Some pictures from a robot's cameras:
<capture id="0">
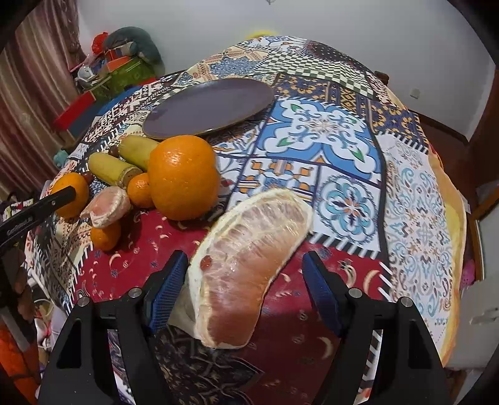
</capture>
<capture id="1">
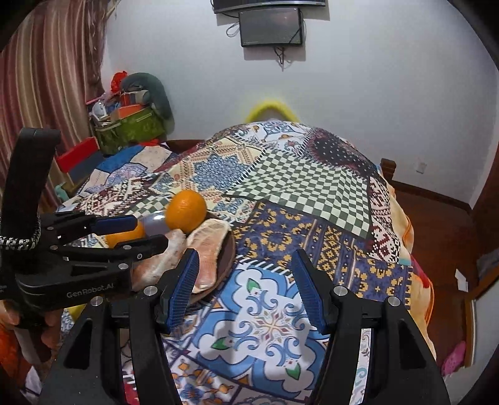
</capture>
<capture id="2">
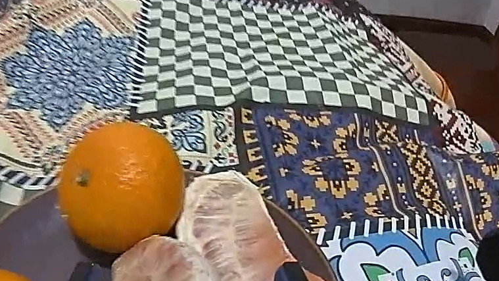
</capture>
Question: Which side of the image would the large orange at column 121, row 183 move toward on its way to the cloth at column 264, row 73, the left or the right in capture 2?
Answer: right

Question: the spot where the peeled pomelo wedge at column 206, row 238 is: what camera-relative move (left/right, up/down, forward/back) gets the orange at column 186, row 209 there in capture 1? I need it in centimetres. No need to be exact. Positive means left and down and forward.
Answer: -3, 4, -1

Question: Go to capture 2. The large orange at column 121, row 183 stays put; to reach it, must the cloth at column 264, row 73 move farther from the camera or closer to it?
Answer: closer

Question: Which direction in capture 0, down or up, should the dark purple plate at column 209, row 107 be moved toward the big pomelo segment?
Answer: down

